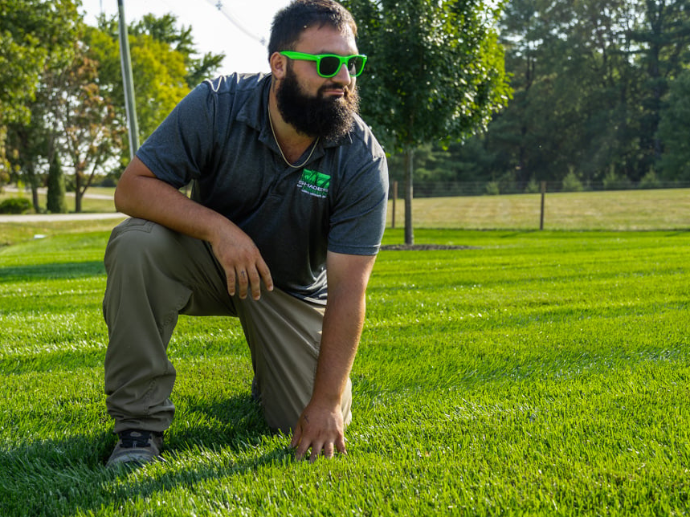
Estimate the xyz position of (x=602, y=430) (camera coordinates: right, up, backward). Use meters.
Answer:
(0.81, -0.54, -2.31)

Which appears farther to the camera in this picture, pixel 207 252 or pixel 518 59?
pixel 518 59

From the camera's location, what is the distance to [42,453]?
7.32 ft

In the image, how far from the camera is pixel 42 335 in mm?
4191

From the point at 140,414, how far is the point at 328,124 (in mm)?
1104

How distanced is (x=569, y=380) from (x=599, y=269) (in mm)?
4880

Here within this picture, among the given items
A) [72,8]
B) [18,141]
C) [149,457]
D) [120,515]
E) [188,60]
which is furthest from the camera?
[188,60]

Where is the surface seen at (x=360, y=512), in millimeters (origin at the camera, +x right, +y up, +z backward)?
(36, -613, -1748)

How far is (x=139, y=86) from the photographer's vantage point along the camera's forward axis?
35873 millimetres

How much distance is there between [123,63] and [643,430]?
16.7 m

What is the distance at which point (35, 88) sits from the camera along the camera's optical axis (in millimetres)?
22878

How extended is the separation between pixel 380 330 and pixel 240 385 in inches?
55.7

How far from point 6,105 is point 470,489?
75.5ft

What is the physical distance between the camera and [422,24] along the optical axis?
1083cm

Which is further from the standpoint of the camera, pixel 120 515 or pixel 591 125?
pixel 591 125

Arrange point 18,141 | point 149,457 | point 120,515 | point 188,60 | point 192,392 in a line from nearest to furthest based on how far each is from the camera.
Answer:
point 120,515
point 149,457
point 192,392
point 18,141
point 188,60

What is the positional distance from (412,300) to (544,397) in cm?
281

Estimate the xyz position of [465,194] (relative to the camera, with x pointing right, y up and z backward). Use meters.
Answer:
(6.57, 3.50, -39.70)

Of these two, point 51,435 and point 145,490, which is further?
point 51,435

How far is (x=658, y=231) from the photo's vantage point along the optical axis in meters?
17.2

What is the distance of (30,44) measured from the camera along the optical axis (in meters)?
21.2

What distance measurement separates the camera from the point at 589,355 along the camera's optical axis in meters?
3.47

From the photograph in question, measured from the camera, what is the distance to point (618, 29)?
4832cm
